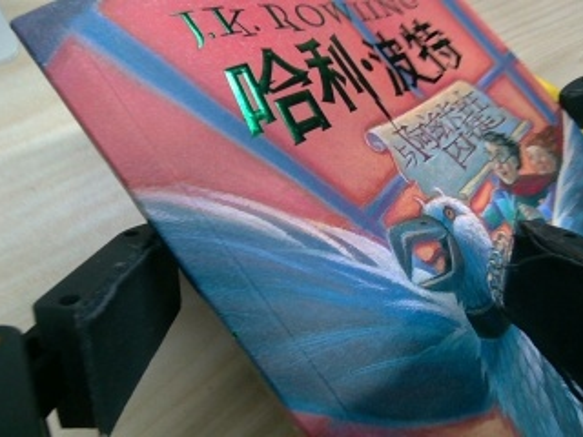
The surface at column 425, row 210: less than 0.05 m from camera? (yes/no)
No.

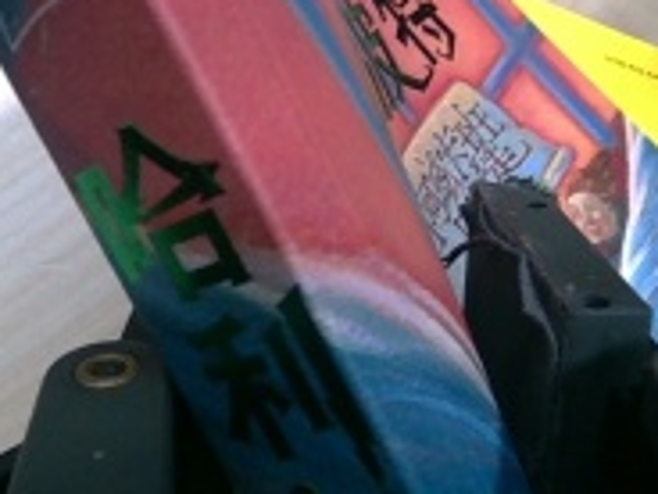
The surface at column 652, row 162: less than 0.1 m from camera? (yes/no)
No.

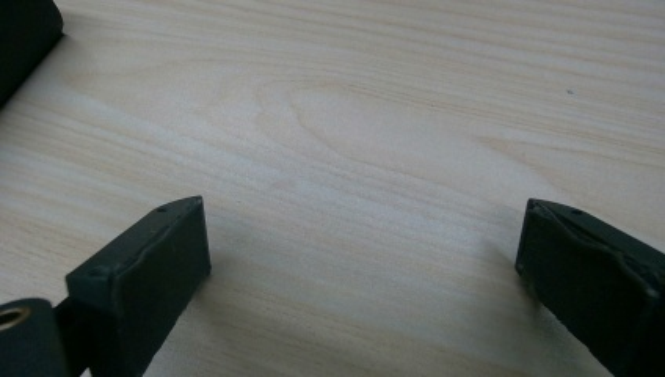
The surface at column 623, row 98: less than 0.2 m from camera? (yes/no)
Yes.

